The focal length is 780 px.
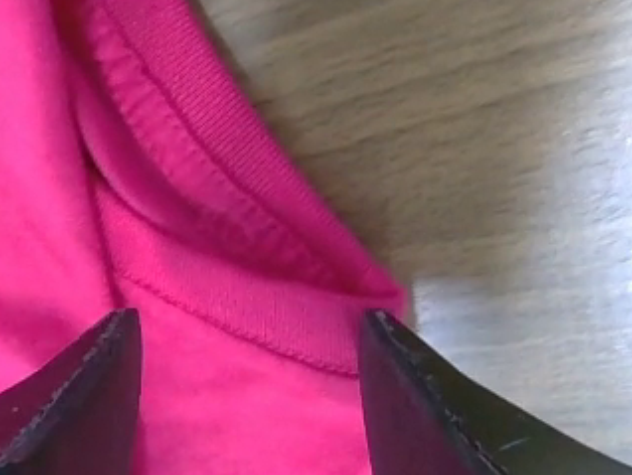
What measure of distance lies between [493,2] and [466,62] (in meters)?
0.01

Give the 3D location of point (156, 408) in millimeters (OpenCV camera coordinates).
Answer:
(-39, 41, 173)

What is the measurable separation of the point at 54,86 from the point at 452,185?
8.3cm

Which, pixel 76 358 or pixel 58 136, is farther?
pixel 58 136

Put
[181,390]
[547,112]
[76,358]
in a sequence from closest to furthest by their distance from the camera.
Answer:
[76,358] < [547,112] < [181,390]

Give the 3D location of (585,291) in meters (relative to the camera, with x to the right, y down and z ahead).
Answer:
(0.054, 0.011, 0.153)

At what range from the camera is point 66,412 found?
0.09 meters

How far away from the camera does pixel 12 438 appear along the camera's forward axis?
0.08 m

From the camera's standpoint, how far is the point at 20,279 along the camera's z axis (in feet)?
0.55

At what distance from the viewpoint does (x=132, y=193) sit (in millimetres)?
155

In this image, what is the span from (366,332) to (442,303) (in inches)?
1.04

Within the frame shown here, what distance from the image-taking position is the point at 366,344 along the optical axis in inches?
5.40

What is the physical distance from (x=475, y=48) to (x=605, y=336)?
0.06 m

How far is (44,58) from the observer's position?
0.482ft

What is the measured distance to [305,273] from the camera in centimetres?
15.8

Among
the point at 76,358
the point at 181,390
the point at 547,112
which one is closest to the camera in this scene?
the point at 76,358

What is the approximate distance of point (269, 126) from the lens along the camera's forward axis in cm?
15.2

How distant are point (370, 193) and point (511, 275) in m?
0.03

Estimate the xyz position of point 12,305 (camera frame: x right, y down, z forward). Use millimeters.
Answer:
(-73, 16, 170)

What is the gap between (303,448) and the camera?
0.17 metres

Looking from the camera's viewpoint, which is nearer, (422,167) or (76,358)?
(76,358)

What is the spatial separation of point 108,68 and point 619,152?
101mm
